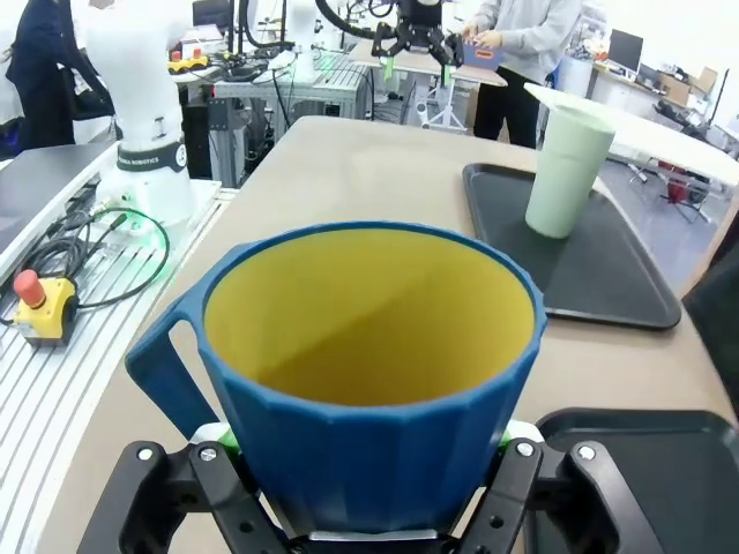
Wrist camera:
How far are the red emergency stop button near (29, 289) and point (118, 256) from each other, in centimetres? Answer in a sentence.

A straight line from the red emergency stop button near (29, 289) to point (118, 256) would be 21.7 centimetres long.

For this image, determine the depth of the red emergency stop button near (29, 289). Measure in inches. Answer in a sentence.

The range from the camera to the red emergency stop button near (29, 289) is 15.8 inches.

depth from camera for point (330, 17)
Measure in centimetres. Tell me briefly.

The depth of point (330, 17) is 68.4 centimetres.

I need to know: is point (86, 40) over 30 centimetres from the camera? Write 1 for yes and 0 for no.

1

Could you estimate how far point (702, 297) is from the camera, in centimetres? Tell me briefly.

The range from the camera to point (702, 297) is 42.7 centimetres.

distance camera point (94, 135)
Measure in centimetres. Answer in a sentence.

From where the picture was taken, point (94, 135) is about 239.9 centimetres away.

